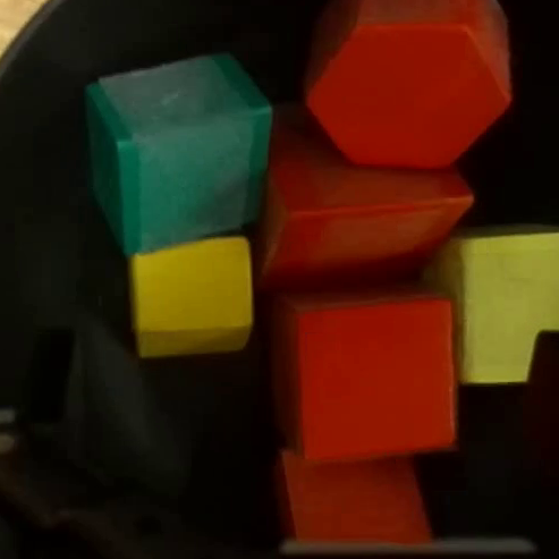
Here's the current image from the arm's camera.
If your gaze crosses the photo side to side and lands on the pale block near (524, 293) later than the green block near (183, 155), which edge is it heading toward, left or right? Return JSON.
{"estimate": "right"}
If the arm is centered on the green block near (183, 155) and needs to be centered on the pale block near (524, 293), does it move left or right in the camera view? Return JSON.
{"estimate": "right"}
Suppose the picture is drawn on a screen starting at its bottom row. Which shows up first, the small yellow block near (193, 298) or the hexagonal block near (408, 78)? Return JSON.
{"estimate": "the small yellow block"}
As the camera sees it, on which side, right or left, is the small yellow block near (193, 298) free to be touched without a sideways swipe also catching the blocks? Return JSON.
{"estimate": "left"}
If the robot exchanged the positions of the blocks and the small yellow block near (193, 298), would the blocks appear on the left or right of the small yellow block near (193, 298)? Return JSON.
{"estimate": "left"}
